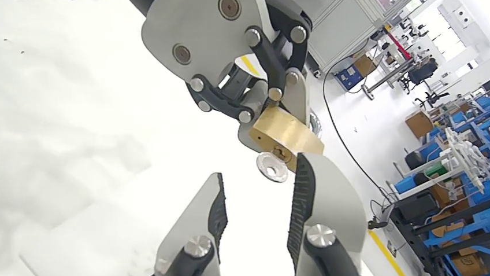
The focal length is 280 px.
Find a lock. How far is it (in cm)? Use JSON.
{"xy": [286, 134], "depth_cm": 15.8}
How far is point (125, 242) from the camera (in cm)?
29.5
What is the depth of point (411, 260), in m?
2.393
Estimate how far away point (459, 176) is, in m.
2.843
